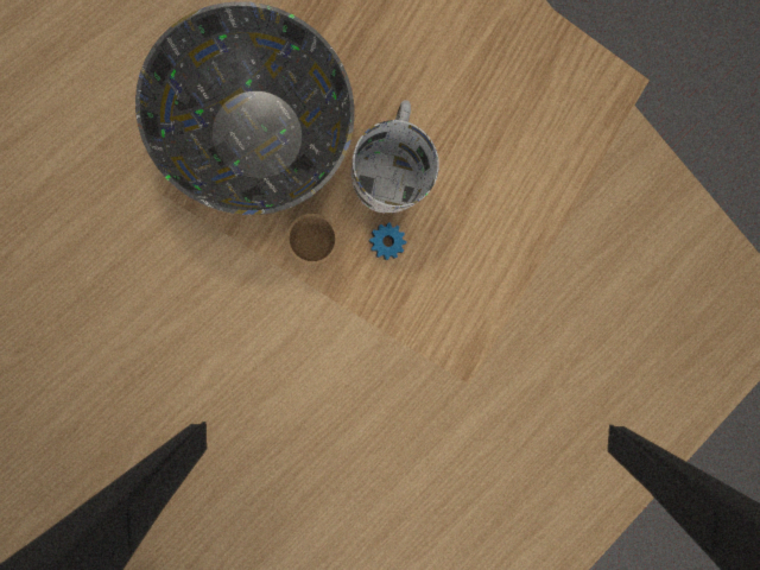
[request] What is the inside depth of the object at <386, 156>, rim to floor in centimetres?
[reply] 7.6
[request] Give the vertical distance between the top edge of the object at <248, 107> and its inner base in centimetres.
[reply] 7.8
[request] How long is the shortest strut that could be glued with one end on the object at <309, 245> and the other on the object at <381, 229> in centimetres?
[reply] 3.8
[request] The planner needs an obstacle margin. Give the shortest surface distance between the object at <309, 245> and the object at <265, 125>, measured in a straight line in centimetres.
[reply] 1.7
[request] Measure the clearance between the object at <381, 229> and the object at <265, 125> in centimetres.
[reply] 7.9
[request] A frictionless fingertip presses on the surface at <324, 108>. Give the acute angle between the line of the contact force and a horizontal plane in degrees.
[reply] 38
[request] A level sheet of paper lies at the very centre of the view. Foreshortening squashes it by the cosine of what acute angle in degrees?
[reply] 8
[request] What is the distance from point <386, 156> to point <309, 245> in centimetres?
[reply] 13.2
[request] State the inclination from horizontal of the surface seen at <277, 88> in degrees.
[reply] 41
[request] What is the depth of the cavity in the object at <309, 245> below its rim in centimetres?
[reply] 3.1
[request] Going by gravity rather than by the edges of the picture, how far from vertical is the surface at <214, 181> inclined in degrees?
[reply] 41
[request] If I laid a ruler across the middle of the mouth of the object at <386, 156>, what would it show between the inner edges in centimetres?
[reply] 8.1
